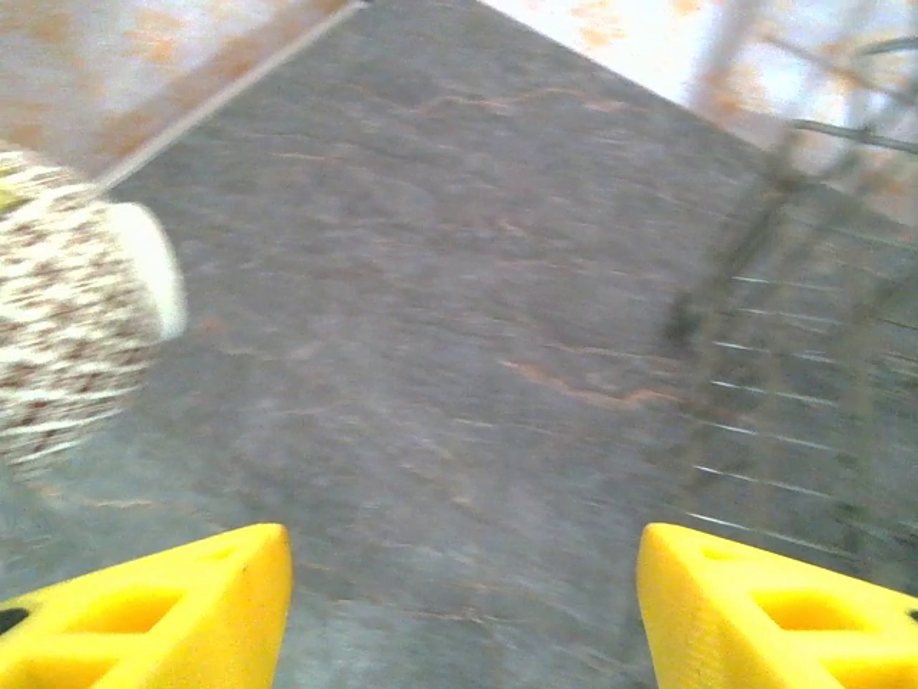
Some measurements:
Which side is the blurred rack seen at <803, 361> on compared to the brown-patterned bowl seen at <72, 330> in the image, right or left?
A. right B. left

A. right

Is the brown-patterned bowl seen at <72, 330> positioned nearer to the camera than the blurred rack seen at <803, 361>, or farther away from it? Pick closer or farther.
A. closer B. farther

A. closer

